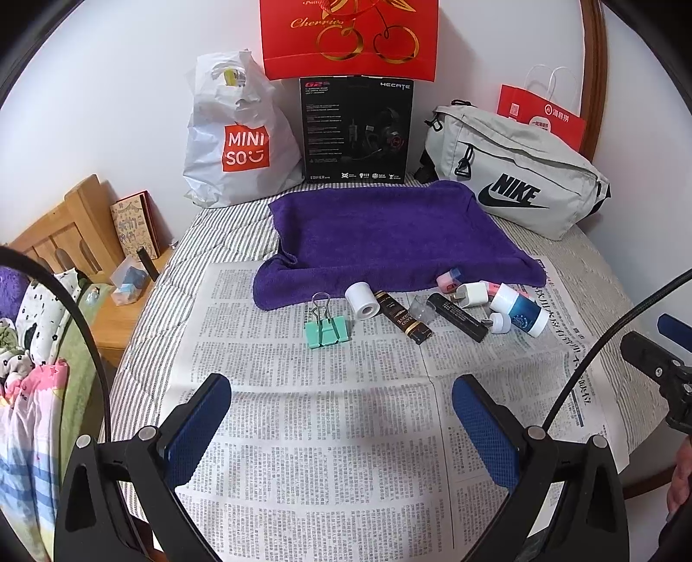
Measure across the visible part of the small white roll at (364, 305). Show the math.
Real size ≈ 4.1 cm
Endpoints: (354, 284), (370, 318)
Apparent size = √((370 − 354)² + (318 − 284)²) = 38 px
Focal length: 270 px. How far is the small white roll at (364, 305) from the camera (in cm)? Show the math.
Distance = focal length × real size / apparent size = 270 × 4.1 / 38 = 29.1 cm
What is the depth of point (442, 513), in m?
0.152
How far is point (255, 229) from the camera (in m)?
0.417
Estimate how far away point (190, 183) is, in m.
0.437
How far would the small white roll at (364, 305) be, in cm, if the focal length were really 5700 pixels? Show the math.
Distance = focal length × real size / apparent size = 5700 × 4.1 / 38 = 615.0 cm
